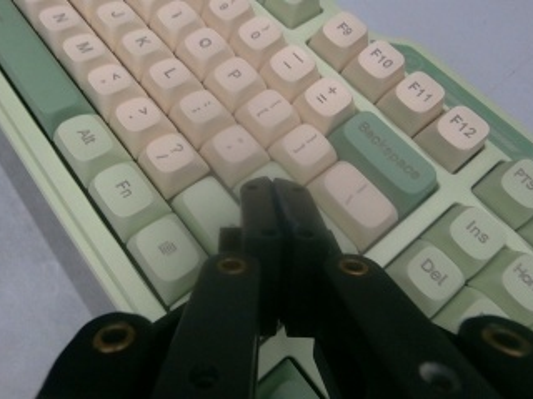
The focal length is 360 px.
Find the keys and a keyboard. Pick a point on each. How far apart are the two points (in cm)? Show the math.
Keys: at (353, 200), depth ~ 11.3 cm
Keyboard: at (222, 107), depth ~ 12.6 cm
Difference across the image ~ 5.3 cm
Depth difference = 12.6 - 11.3 = 1.3 cm
Distance = sqrt(difference across the image**2 + depth difference**2) = sqrt(5.3**2 + 1.3**2) = 5.5 cm
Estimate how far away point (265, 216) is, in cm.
8.2
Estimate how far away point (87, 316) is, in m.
0.120
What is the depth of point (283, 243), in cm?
7.8
